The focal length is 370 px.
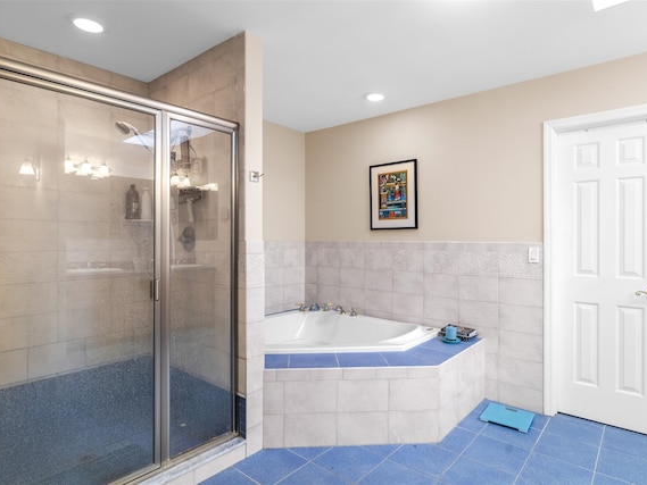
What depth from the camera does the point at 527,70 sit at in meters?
2.48

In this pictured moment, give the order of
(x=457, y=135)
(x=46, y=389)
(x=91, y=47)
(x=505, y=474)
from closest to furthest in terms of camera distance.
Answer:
(x=46, y=389) → (x=505, y=474) → (x=91, y=47) → (x=457, y=135)

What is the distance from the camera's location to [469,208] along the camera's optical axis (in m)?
2.91

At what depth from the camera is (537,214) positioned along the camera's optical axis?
8.47 ft

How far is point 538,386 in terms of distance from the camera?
257cm

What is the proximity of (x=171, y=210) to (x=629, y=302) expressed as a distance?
9.34 feet

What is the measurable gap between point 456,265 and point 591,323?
3.20 feet

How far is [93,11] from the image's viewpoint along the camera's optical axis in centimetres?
190

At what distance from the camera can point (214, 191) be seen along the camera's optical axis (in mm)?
2097

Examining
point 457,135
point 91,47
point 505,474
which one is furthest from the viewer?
point 457,135

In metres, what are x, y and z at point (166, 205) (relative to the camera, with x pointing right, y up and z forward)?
(-0.79, 0.19, 1.87)

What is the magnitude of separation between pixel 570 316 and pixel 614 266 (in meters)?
0.44

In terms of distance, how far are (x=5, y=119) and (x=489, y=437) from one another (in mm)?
2944

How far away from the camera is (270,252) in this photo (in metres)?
3.67

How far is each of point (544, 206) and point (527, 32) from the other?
1130 millimetres

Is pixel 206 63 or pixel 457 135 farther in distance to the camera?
pixel 457 135

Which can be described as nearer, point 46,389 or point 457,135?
point 46,389

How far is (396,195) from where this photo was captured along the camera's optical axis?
3.32 metres

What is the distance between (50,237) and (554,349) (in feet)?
10.1

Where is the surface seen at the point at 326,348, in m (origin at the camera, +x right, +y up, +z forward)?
(0.02, -0.72, 2.51)

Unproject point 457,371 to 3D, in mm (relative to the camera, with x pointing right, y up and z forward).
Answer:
(902, -870, 2447)

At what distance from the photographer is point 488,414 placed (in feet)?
8.40

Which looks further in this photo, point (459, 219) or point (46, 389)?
point (459, 219)
